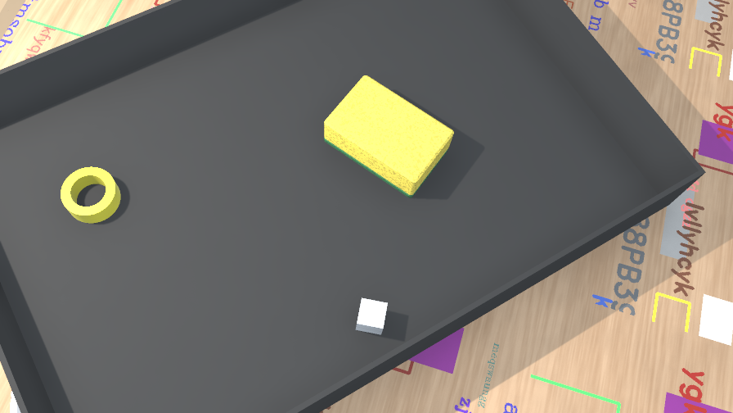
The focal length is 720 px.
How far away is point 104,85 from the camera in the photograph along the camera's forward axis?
2.417 ft

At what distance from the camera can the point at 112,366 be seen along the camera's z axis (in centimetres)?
62.7

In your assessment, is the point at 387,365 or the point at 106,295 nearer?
the point at 387,365

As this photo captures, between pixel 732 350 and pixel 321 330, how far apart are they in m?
0.382

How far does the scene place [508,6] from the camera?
0.808 meters

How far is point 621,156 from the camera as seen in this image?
2.429 ft

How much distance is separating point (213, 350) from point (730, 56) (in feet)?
2.095

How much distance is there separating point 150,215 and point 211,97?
0.458 ft

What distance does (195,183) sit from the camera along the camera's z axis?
0.700 metres

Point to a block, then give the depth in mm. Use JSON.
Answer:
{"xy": [371, 316], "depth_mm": 634}

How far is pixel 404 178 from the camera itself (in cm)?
67.8

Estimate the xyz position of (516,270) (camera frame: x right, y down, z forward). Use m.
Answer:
(0.143, 0.060, 0.685)

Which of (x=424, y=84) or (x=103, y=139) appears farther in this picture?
(x=424, y=84)

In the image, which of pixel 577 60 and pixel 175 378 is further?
pixel 577 60

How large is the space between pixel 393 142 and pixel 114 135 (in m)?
0.277

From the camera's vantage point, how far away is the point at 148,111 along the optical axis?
2.388 feet

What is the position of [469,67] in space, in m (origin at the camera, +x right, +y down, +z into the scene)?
(0.111, -0.149, 0.772)

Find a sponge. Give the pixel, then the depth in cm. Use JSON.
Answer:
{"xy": [387, 135], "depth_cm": 69.0}

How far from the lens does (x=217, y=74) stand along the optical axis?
750 mm
